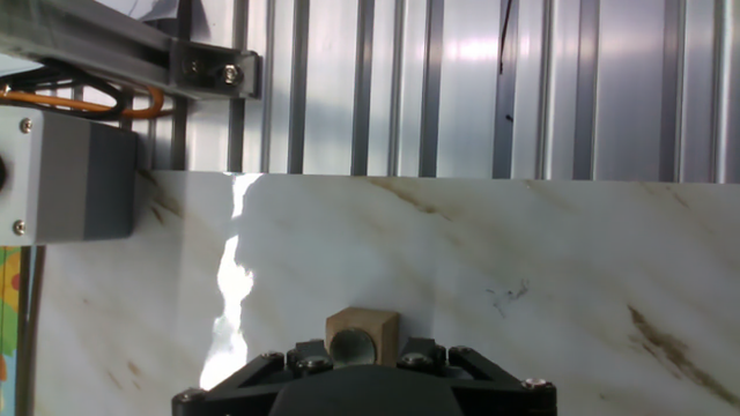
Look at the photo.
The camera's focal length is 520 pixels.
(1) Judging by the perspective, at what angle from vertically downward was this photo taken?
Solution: 15 deg
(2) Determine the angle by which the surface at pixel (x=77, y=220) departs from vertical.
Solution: 0 deg
